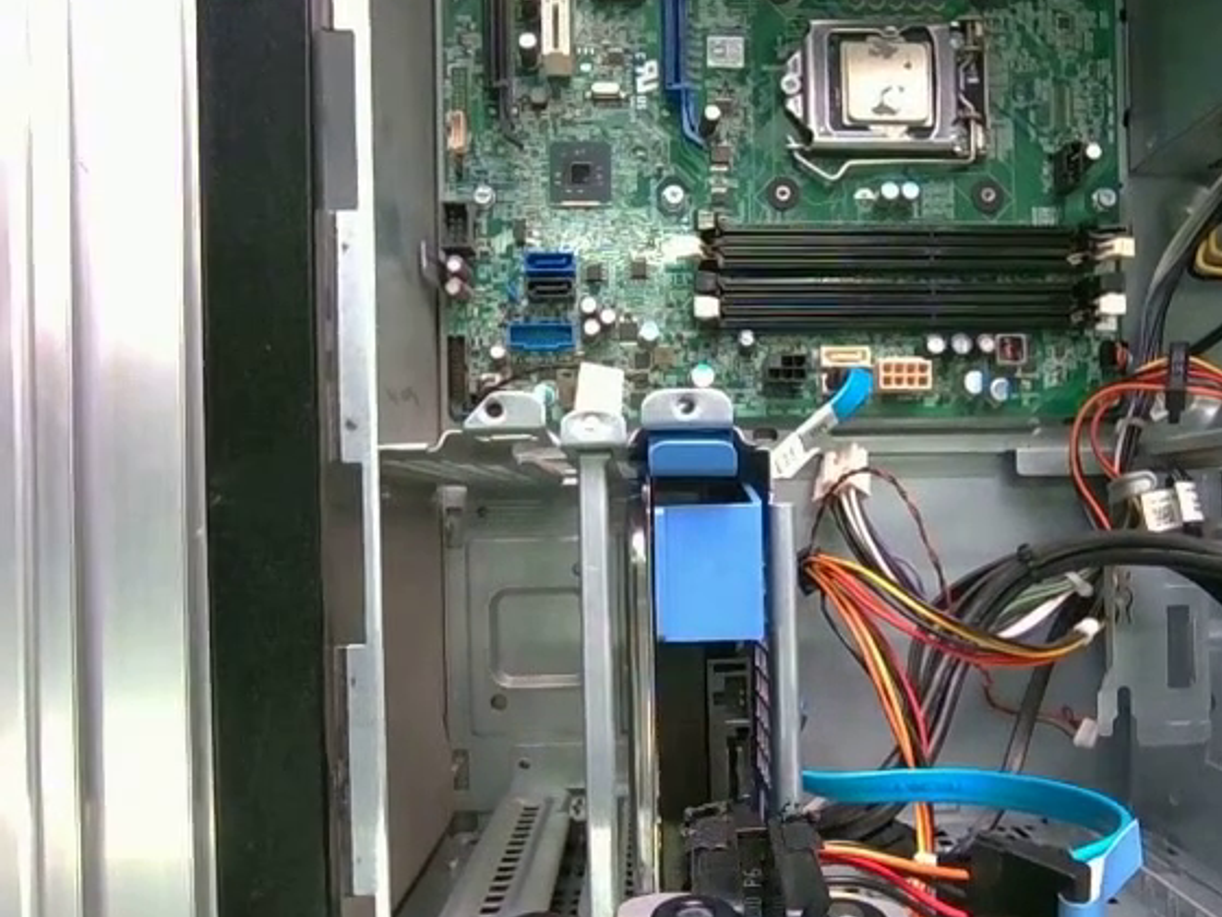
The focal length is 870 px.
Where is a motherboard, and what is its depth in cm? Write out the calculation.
Location: (745, 191)
Edge pixels: (441, 204), (1118, 204)
Apparent size = 1118 − 441 = 677 px
Real size ≈ 24.6 cm
Depth = focal length × real size / apparent size = 870 × 24.6 / 677 = 31.6 cm
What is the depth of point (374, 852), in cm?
15.3
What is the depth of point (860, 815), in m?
0.258
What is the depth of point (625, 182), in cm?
30.8
